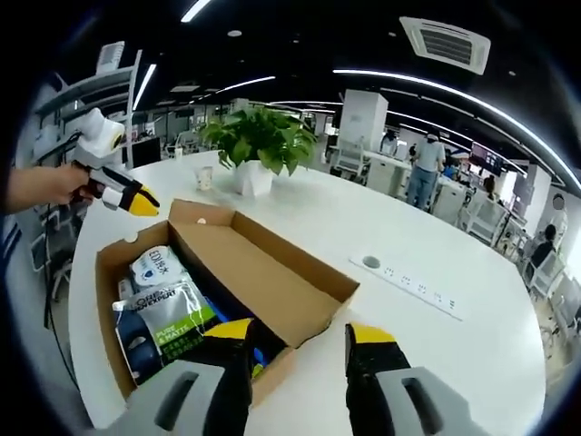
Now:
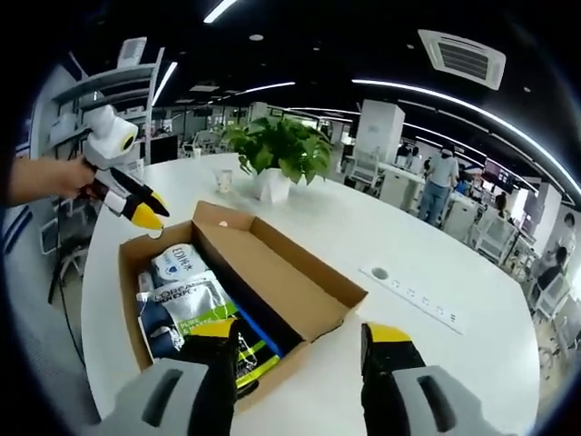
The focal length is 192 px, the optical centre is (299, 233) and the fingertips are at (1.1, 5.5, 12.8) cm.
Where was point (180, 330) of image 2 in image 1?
[156, 340]
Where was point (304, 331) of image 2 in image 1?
[288, 336]
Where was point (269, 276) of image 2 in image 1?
[249, 274]
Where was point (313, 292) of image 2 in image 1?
[300, 287]
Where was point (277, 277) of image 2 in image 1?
[258, 274]
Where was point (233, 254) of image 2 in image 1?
[210, 253]
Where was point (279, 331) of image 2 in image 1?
[261, 335]
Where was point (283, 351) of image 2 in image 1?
[267, 359]
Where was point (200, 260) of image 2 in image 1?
[176, 261]
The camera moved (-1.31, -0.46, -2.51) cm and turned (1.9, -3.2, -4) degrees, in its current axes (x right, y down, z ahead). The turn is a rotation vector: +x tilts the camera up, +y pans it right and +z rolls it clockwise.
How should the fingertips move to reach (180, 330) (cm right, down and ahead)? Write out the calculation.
In image 1: (156, 340)
Lens distortion: too large to triangulate
Depth ≈ 15.6 cm
Right of the camera ≈ -12.6 cm
Down from the camera ≈ 10.4 cm
Offset = (right, down, depth) - fingertips = (-12.6, 10.4, 15.6) - (1.1, 5.5, 12.8) = (-13.7, 4.9, 2.8) cm
Between the fingers? no
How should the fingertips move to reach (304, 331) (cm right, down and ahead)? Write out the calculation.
In image 1: (288, 336)
Lens distortion: too large to triangulate
Depth ≈ 17.4 cm
Right of the camera ≈ 0.5 cm
Down from the camera ≈ 9.9 cm
Offset = (right, down, depth) - fingertips = (0.5, 9.9, 17.4) - (1.1, 5.5, 12.8) = (-0.6, 4.4, 4.6) cm
Between the fingers? no
